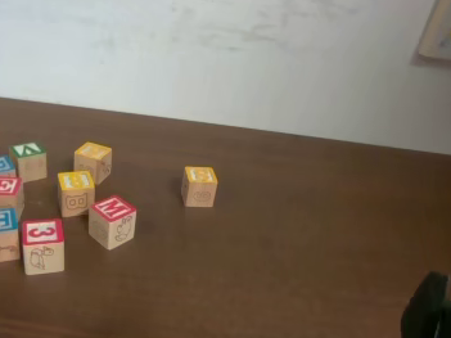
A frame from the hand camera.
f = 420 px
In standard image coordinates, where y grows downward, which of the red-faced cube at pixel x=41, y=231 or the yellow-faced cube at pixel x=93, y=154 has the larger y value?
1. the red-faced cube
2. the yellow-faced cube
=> 1
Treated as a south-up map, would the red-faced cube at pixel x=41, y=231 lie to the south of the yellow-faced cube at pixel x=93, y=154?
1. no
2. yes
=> 1
